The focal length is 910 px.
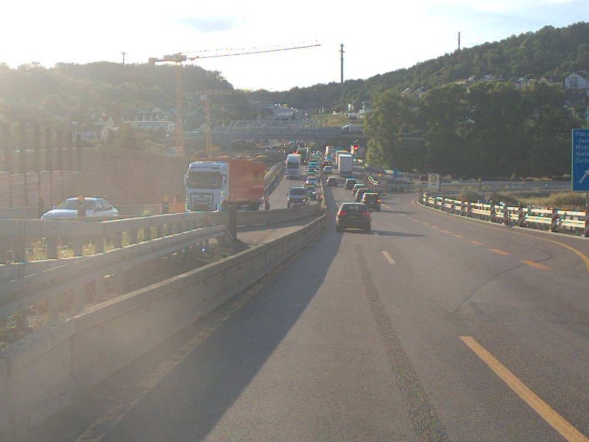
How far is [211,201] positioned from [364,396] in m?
58.3

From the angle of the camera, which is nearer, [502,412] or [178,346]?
[502,412]

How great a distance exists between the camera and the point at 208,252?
27.7 m

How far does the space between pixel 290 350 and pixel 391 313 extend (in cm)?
368

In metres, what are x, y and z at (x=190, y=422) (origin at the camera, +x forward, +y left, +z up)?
(6.69, 0.75, -1.39)

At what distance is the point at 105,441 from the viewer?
595cm

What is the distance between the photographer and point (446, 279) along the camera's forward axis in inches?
739

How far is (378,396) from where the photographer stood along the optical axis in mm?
7509

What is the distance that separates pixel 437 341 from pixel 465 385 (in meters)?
2.43

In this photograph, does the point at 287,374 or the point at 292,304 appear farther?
the point at 292,304

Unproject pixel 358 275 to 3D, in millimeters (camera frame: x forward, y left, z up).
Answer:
(19287, -1365, -1111)

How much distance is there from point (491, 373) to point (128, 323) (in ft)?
11.3

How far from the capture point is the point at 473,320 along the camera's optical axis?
12.2 metres

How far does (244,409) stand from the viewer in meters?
6.96

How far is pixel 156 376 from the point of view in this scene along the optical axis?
8.25 meters

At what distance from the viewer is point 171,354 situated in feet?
31.0

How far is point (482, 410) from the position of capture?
22.9 feet

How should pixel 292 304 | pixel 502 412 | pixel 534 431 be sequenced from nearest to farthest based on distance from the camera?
pixel 534 431 → pixel 502 412 → pixel 292 304

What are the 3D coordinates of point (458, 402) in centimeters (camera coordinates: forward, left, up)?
(724, -131, -138)

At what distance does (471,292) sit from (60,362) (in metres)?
10.5

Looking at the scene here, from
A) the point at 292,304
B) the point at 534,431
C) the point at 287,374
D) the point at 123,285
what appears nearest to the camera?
the point at 534,431

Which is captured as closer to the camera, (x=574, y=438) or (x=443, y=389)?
(x=574, y=438)

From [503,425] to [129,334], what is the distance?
3733mm
